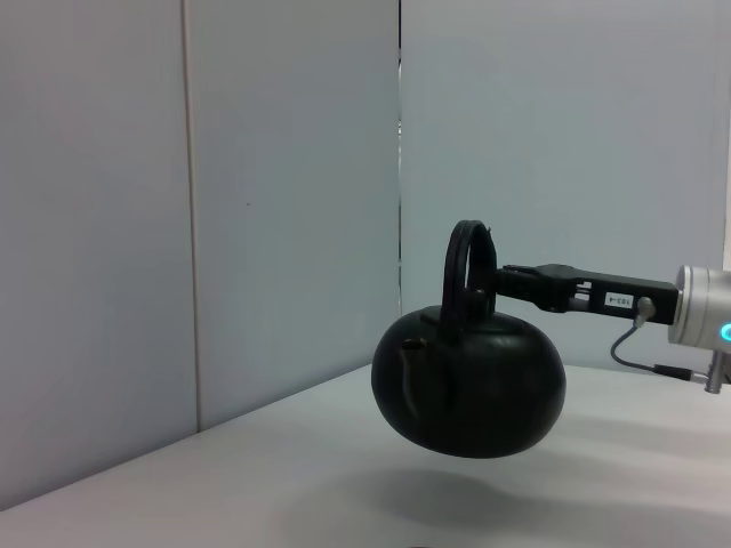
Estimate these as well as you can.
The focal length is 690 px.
Question: camera distance: the pot near (468, 383) less than the spot at pixel (556, 468)? Reply YES or NO.
Answer: YES

Question: camera distance: the spot at pixel (383, 522) less than the spot at pixel (222, 191)? Reply YES or NO.
Answer: YES

Question: camera distance: the spot at pixel (699, 66) less than the spot at pixel (684, 465)? Reply YES or NO.
Answer: NO

Question: camera distance: the spot at pixel (101, 61) less than the spot at pixel (549, 223)? Reply YES or NO.
Answer: YES

Question: how far away is the pot near (468, 383) from the spot at pixel (101, 61)
Roughly is fine.
Answer: 37 centimetres

Question: How far is the spot at pixel (222, 191) from the spot at pixel (684, 465)? Roughly is fine.
Answer: 46 centimetres

